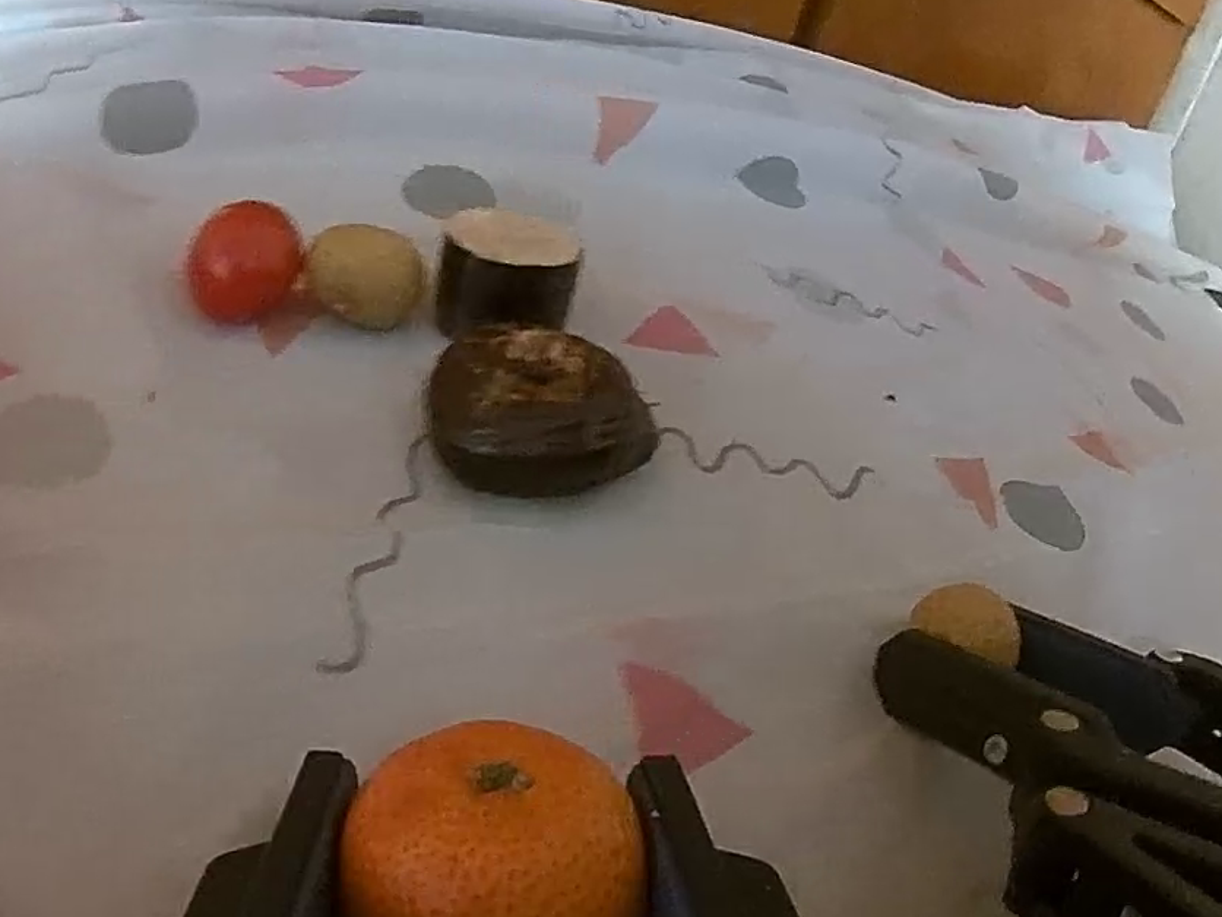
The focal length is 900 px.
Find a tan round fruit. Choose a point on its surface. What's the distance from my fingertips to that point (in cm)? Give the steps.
Where the fingertips would meet: at (481, 774), depth ~ 13.1 cm
Tan round fruit: at (363, 275), depth ~ 19.8 cm
Ahead = object depth - fingertip depth = 19.8 - 13.1 = 6.7 cm
Right of the fingertips ~ -2.7 cm
Down from the fingertips ~ -9.5 cm
Straight-line distance = sqrt(ahead**2 + right**2 + down**2) = sqrt(6.7**2 + (-2.7)**2 + (-9.5)**2) = 11.9 cm
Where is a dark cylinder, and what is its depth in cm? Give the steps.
Location: (509, 268)
Edges: (436, 273), (579, 273)
Apparent size = 579 - 436 = 143 px
True size ~ 3.4 cm
Distance from the camera = focal length * true size / apparent size = 900 * 3.4 / 143 = 21.4 cm
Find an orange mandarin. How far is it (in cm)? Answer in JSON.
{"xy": [490, 873], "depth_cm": 9.1}
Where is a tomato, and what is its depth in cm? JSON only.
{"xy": [244, 261], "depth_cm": 18.9}
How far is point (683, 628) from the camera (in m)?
0.17
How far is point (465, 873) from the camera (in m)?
0.09
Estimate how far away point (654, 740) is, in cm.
14.6
